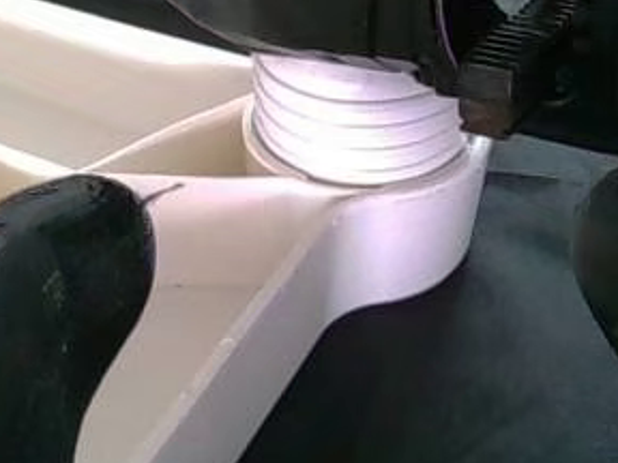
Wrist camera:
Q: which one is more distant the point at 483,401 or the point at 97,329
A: The point at 483,401.
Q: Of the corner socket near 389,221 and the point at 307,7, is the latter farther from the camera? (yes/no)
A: No.
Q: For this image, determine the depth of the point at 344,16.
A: About 13.9 cm.
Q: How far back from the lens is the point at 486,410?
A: About 20.0 cm.
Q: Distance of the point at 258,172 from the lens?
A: About 20.8 cm.
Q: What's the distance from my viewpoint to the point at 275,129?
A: About 19.7 cm.
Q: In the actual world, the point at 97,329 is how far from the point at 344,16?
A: About 7.3 cm.
